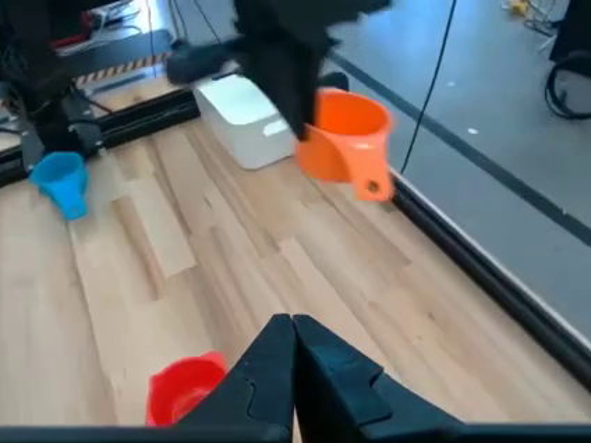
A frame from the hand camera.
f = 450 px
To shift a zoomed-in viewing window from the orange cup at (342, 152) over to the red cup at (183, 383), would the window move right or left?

left

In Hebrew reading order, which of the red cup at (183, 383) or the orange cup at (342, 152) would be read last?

the red cup

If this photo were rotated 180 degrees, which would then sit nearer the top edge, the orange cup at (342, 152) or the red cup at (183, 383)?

the red cup

